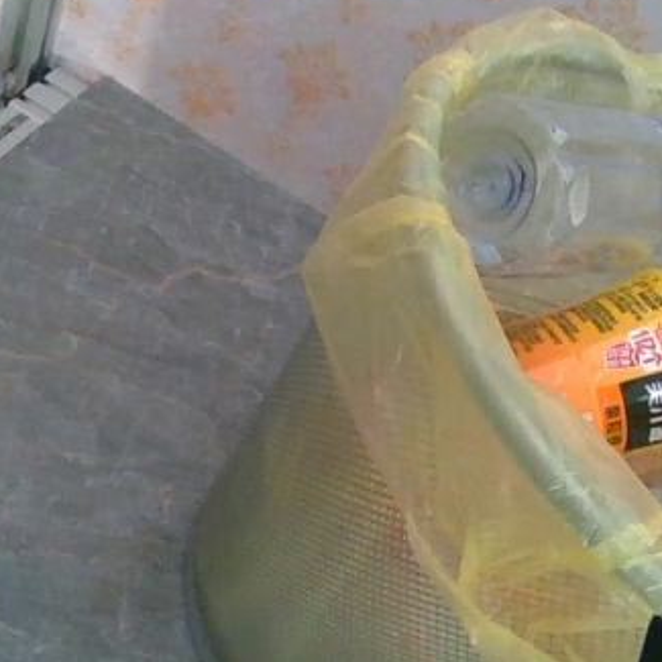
Q: Quick check: if the gripper pushes 0.2 meters straight ahead, do the fingertips go beyond the round bag-lined bin located at 432,573?
A: yes
Q: If the gripper wants to line up with the round bag-lined bin located at 432,573, which way should it move laterally?
A: right
